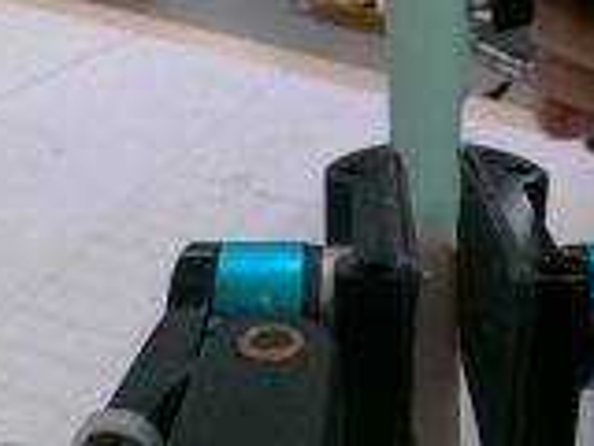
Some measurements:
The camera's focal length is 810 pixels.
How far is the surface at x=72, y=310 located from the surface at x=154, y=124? Just about 7.3 inches.
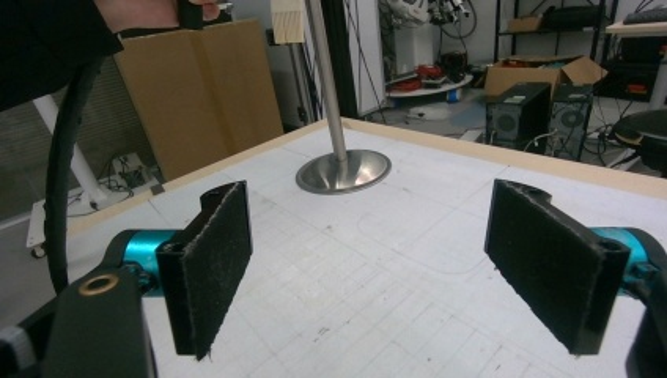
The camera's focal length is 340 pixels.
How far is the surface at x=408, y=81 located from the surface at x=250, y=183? Just about 117.1 inches.
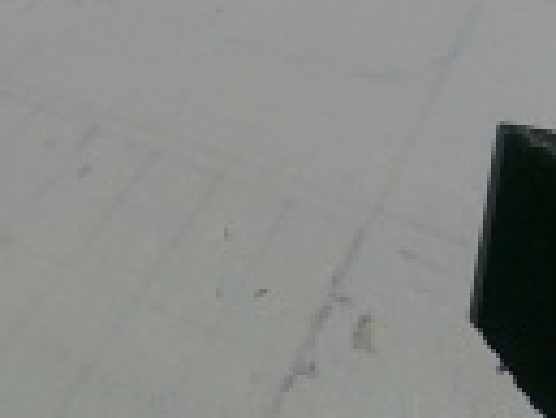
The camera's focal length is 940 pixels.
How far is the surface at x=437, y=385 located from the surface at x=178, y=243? Just about 2.7 inches.
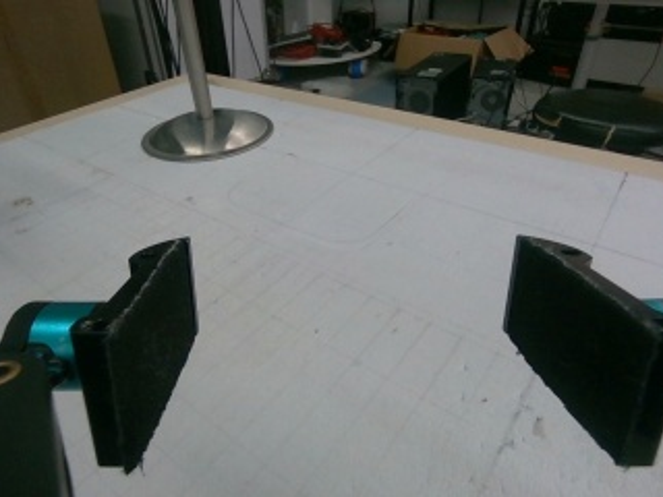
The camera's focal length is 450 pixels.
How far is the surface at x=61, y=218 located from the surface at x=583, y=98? Just about 48.1 inches.
